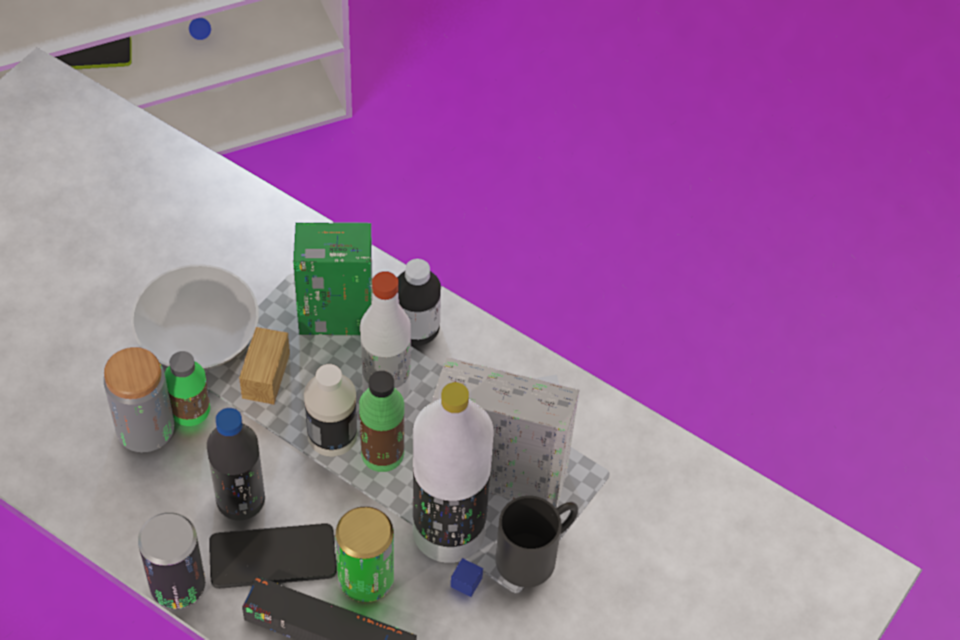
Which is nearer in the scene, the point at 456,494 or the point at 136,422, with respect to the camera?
the point at 456,494

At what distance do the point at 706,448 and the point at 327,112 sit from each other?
1.363m

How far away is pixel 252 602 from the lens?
6.987 feet

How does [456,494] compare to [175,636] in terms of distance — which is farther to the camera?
[175,636]

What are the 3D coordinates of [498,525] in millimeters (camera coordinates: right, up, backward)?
(21, -237, -2140)

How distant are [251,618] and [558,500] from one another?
394 mm

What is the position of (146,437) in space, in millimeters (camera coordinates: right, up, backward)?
(-404, -142, -2244)

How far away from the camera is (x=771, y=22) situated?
3606 mm

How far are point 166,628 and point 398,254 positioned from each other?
31.30 inches

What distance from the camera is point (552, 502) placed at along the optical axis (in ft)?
7.334

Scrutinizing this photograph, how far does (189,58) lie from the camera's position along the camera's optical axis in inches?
127.81

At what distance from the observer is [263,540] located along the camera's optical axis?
7.242 ft

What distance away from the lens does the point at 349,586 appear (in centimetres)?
214.9

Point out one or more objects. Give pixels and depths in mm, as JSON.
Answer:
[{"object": "jar", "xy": [138, 399], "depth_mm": 2178}]

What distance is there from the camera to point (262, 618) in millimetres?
2132

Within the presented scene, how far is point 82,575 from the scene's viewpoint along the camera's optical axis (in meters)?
2.897

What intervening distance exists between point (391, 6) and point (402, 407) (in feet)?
5.188

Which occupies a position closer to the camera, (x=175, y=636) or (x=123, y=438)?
(x=123, y=438)
